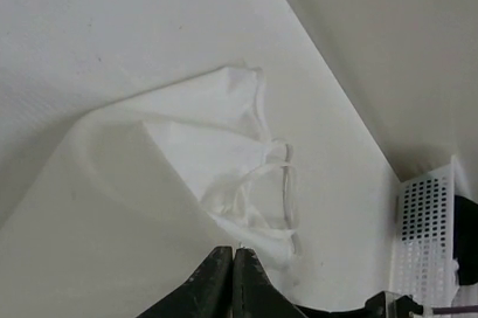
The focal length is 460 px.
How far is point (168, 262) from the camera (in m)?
0.359
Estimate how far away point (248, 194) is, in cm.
45.3
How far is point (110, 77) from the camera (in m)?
0.325
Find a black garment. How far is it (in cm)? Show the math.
Position in the image: (471, 218)
Edges: (471, 201), (471, 284)
Apparent size = 284 - 201 = 83 px
Physical size ≈ 16.4 cm
Distance from the camera = focal length × physical size / apparent size = 460 × 16.4 / 83 = 90.9 cm
